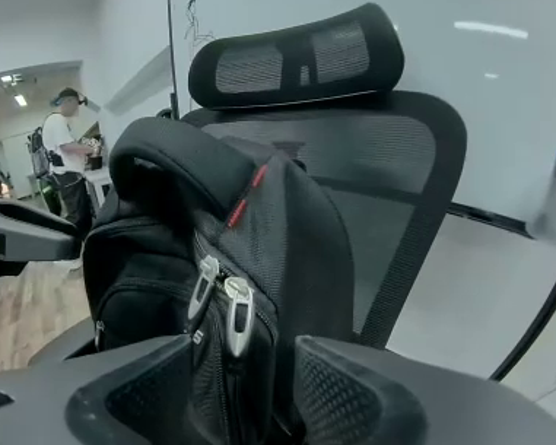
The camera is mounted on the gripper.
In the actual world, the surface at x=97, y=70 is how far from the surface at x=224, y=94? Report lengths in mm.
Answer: They're about 2900 mm apart.
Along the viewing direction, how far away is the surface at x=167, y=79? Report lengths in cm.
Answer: 126.5 cm or so.
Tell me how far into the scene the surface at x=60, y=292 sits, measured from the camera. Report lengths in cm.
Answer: Around 119.5 cm.
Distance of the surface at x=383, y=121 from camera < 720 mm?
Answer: Yes
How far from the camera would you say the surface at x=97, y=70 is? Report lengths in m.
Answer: Maybe 1.778 m.
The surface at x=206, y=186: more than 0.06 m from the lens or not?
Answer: Yes
